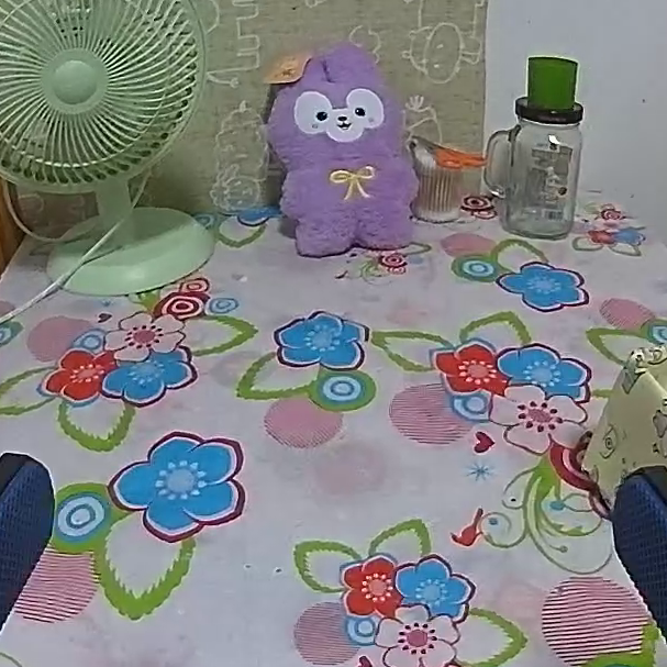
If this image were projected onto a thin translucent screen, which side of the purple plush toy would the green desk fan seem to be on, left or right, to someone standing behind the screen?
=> Right.
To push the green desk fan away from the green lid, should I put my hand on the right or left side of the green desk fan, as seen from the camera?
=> Right.
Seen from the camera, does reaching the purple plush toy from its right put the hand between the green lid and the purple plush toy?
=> Yes.
